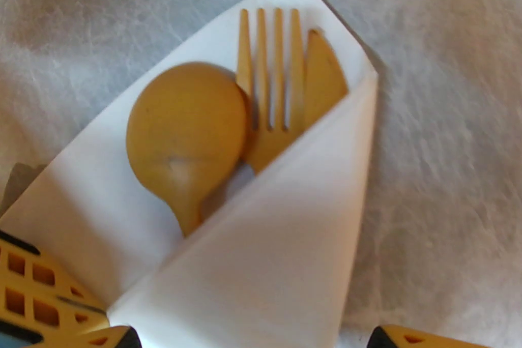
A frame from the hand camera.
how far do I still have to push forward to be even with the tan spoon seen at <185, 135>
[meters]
Approximately 0.036 meters.

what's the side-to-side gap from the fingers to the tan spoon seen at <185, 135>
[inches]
About 0.8 inches to the left, I think.

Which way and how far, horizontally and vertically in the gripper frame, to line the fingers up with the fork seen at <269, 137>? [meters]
Go 0.005 meters to the right and 0.044 meters up.

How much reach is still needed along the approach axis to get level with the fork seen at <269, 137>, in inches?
Still 1.6 inches.

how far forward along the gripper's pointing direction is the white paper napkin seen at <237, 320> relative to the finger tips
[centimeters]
1.1 centimeters or so.

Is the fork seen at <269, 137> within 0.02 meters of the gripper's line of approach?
no

